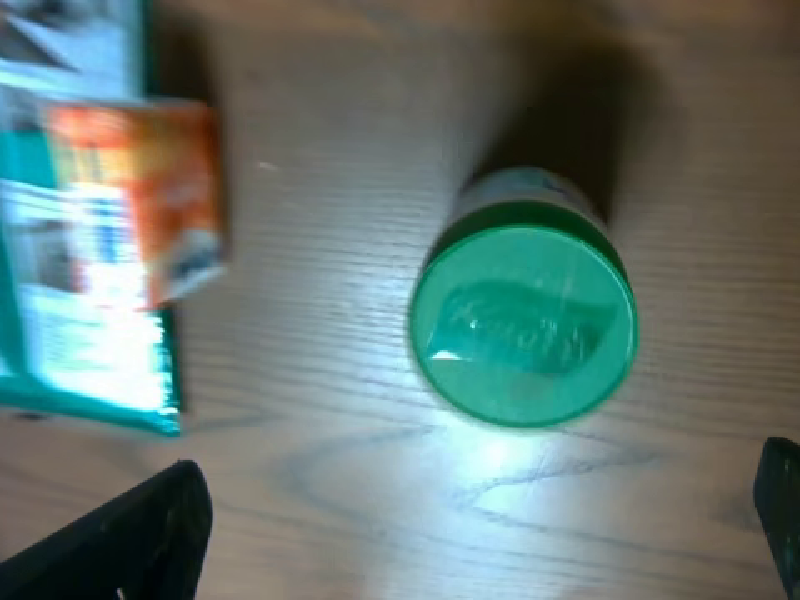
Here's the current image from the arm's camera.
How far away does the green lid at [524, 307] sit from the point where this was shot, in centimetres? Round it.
15 centimetres.

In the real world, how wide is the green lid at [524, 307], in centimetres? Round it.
6 centimetres.

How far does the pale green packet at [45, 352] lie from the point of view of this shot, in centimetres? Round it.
26 centimetres.

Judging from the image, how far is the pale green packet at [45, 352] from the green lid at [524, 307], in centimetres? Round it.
24 centimetres.

